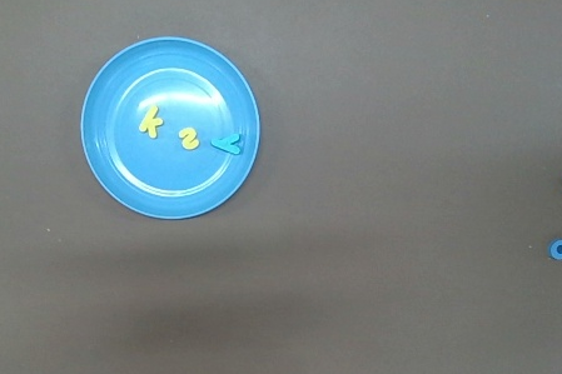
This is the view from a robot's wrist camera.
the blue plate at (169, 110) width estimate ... 0.198 m
